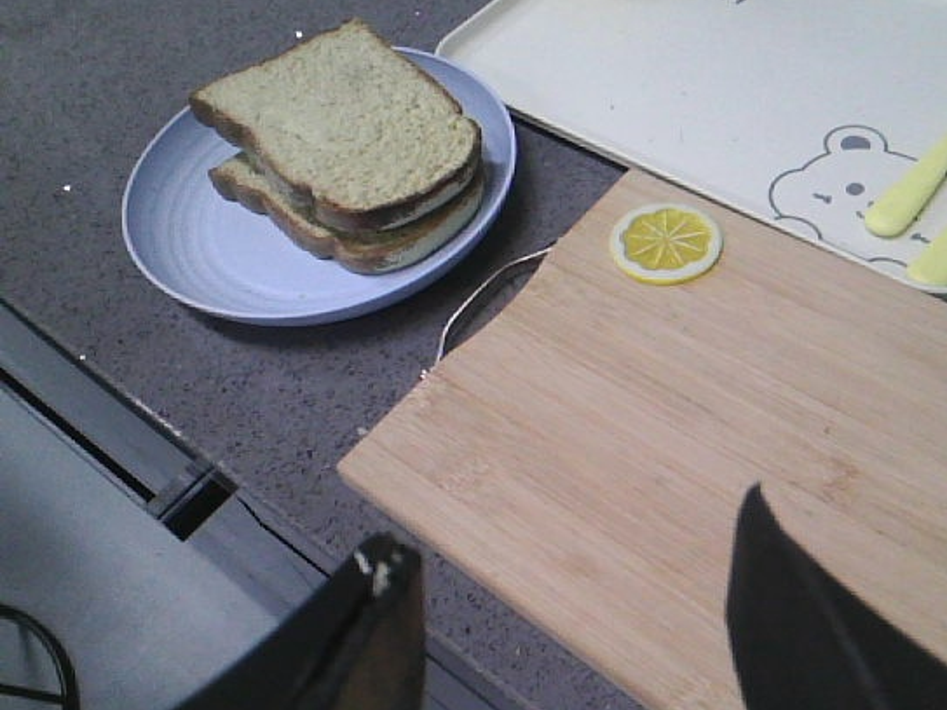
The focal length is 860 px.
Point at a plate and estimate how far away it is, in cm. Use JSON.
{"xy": [211, 253], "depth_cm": 49.8}
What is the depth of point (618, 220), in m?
0.465
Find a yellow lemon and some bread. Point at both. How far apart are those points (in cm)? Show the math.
Yellow lemon: pixel (665, 241), depth ~ 44.8 cm
Bread: pixel (358, 136), depth ~ 46.5 cm
Difference in the image plane ~ 17.4 cm
Depth difference = 46.5 - 44.8 = 1.7 cm
Total distance = sqrt(difference in the image plane**2 + depth difference**2) = sqrt(17.4**2 + 1.7**2) = 17.5 cm
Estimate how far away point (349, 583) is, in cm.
9.6
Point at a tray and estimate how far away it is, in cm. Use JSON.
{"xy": [780, 96], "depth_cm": 53.4}
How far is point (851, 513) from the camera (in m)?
0.353
